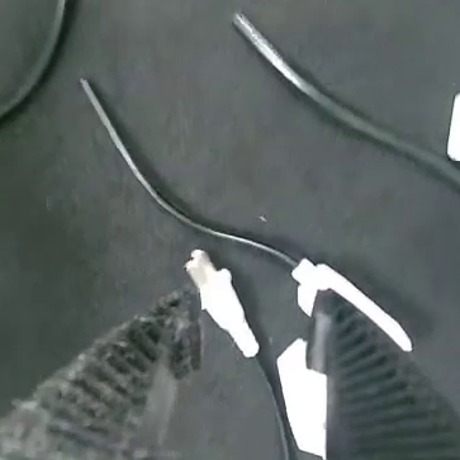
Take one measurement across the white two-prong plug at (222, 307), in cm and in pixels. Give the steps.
Physical size ~ 5.2 cm
Opposite edges: (200, 250), (240, 350)
Size in pixels = sqrt((240 - 200)**2 + (350 - 250)**2) = 108 px
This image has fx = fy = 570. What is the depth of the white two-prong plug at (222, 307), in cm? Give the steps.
Depth = focal length * physical size / size in pixels = 570 * 5.2 / 108 = 27.4 cm
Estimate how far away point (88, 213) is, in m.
0.261
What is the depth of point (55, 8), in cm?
24.7
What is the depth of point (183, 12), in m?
0.246
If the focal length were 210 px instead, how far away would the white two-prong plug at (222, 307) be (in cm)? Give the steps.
Depth = focal length * physical size / size in pixels = 210 * 5.2 / 108 = 10.1 cm
